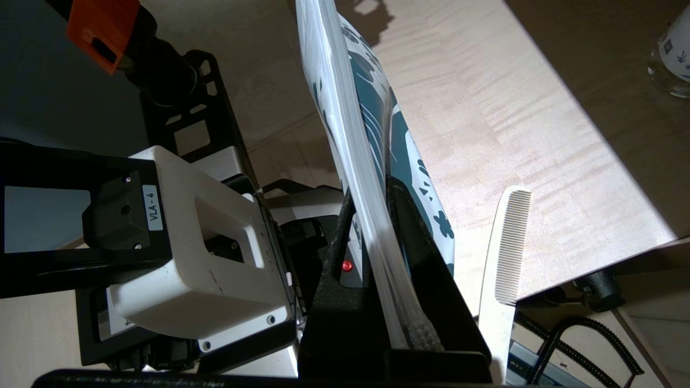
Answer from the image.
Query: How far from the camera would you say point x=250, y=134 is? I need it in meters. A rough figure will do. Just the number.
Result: 1.31
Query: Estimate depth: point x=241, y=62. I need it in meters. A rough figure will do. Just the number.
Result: 1.42
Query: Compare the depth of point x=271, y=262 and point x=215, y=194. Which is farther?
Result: point x=271, y=262
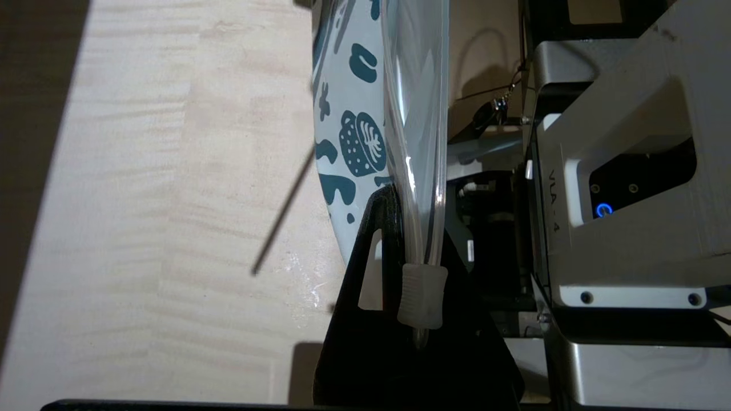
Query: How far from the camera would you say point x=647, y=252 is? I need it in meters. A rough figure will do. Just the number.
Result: 0.23
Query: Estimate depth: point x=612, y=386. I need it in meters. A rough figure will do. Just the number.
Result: 0.32
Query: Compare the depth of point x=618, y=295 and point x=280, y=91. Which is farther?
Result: point x=618, y=295
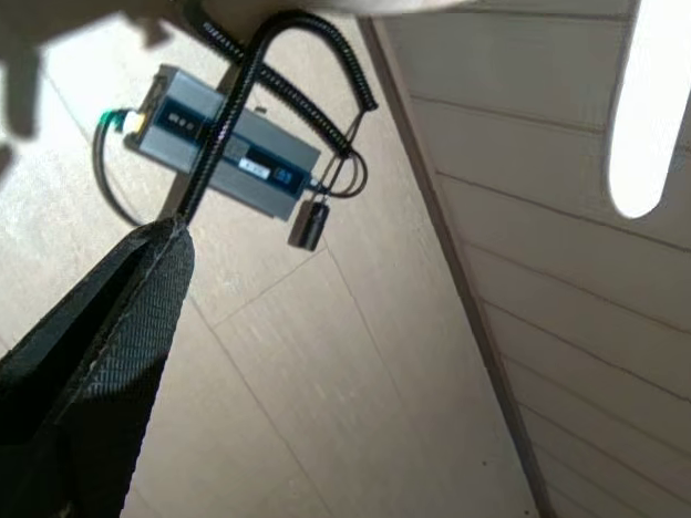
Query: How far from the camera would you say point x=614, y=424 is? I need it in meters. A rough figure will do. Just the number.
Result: 1.08
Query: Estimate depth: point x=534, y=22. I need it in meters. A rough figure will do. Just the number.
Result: 0.71
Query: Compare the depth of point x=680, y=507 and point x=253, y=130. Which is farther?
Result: point x=680, y=507
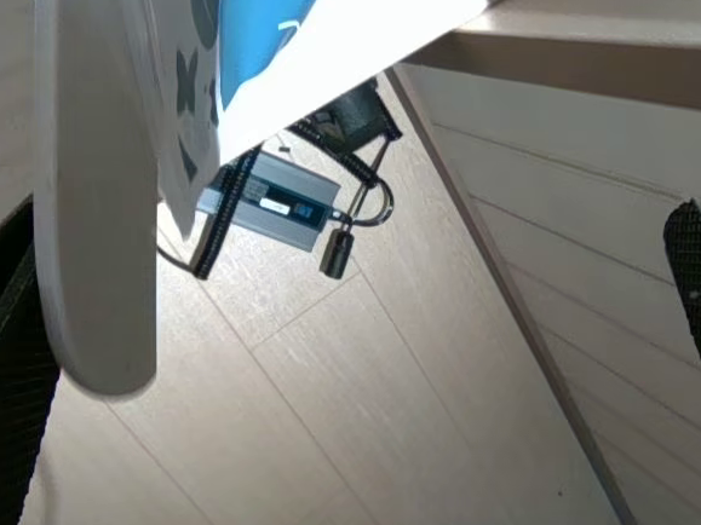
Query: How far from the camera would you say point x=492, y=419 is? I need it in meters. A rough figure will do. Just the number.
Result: 1.39
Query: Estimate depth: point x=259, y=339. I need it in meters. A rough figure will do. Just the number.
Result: 1.17
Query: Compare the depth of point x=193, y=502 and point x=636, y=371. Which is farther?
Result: point x=193, y=502
